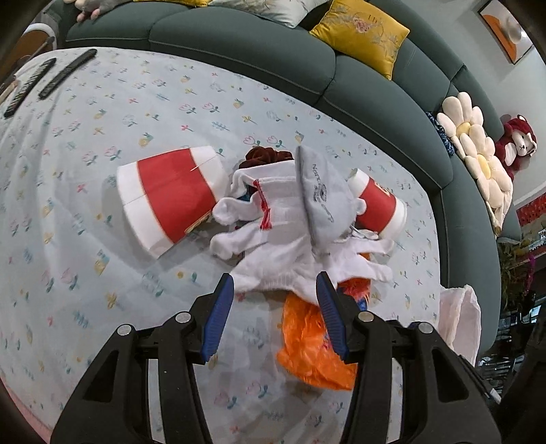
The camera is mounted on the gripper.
For the log: distance between the orange snack bag at (311, 345) and the point at (321, 195)?

12.2 cm

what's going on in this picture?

a black gripper is reaching over a pile of packaging and other items on a table with a floral cloth, with a curved dark sofa behind it.

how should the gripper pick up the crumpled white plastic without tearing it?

pinch a thick fold gently and lift slowly

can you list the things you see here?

a patterned tablecloth, two red and white cylinders, crumpled white plastic, an orange packet, a grey item, two black remote-like objects, a dark sofa, cushions and plush toys.

How far off is the spot at (243, 67) from the spot at (428, 160)?

78.5 cm

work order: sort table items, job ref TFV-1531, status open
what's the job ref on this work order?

TFV-1531

does the spot at (243, 67) sit closer to the lens than the point at (321, 195) does
(yes/no)

No

